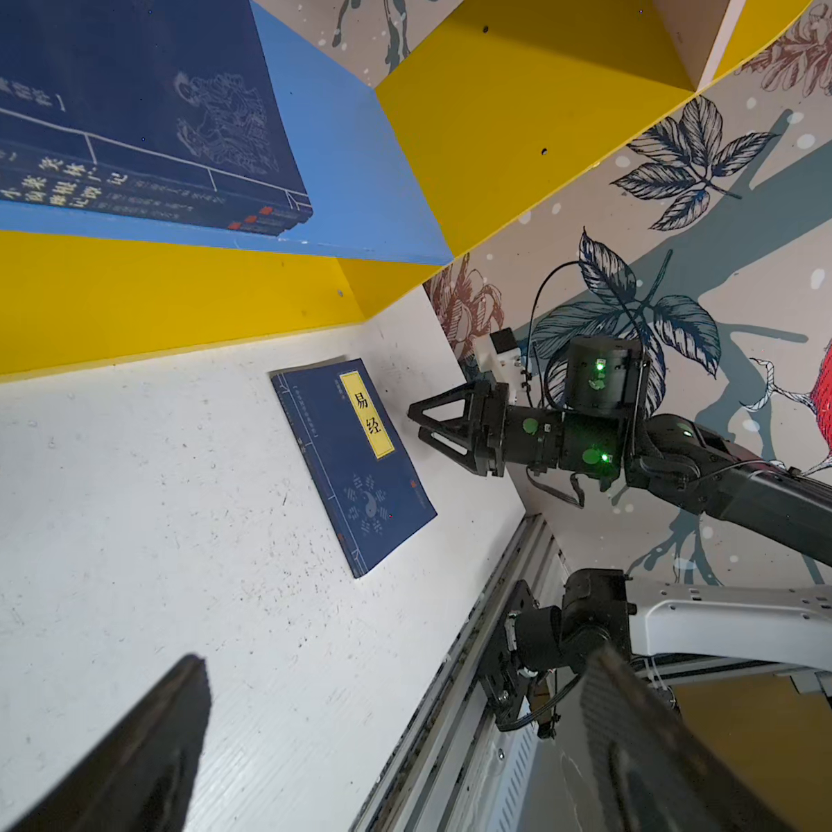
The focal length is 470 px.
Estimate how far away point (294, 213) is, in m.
0.242
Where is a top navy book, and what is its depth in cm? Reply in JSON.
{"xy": [132, 84], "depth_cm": 17.2}
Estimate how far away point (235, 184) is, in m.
0.205
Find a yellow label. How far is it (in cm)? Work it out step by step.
Pixel: (363, 403)
Edges: (349, 372), (385, 454)
Apparent size = √((385 − 349)² + (454 − 372)²) = 90 px
True size ≈ 9.2 cm
Distance from the camera = focal length × true size ÷ apparent size = 470 × 9.2 ÷ 90 = 48.0 cm
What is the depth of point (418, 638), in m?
0.452
